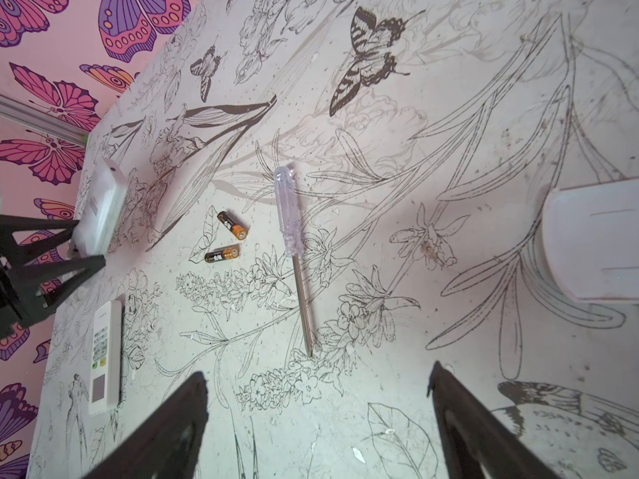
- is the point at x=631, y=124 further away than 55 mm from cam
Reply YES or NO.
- YES
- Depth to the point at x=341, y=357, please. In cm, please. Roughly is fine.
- 18 cm
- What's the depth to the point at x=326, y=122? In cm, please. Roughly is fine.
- 23 cm
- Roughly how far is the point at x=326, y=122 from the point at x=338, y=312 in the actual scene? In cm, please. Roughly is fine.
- 14 cm
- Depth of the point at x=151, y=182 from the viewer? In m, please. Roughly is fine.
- 0.41 m
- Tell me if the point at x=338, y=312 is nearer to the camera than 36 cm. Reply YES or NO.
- YES
